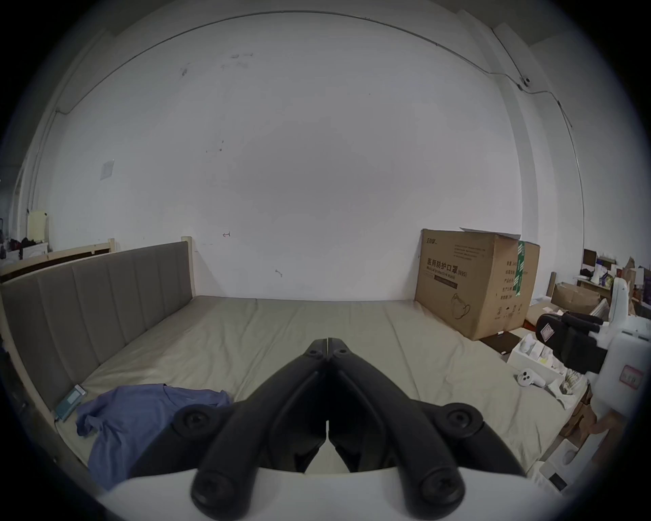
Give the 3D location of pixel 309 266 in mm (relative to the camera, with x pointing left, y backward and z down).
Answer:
(98, -1149, 32)

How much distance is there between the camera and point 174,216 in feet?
3.295

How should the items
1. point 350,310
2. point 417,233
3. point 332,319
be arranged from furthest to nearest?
point 417,233 > point 350,310 > point 332,319

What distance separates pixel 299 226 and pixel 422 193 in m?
0.838

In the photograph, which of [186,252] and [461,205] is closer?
[186,252]

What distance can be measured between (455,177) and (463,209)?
248 millimetres

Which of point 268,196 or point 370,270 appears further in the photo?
point 370,270

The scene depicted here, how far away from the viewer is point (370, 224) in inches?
45.03

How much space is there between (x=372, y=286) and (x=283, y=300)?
563mm

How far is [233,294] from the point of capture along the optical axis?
1.127 metres

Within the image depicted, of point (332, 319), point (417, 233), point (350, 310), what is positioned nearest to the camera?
point (332, 319)

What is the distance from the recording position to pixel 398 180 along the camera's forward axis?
1.107m

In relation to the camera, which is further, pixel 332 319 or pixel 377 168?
pixel 377 168

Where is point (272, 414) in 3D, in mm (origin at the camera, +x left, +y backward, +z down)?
(18, -50, 51)

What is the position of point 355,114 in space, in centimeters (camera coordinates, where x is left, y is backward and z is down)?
(-19.5, -100.8, -95.4)

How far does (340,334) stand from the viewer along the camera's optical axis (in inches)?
30.55

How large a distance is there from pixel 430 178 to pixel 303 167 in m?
0.846

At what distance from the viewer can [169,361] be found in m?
0.447

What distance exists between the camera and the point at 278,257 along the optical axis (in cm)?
112.5

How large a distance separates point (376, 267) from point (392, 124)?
3.203 feet

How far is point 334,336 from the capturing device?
0.756 m

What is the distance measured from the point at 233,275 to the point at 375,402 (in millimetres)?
1210

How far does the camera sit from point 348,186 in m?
1.091
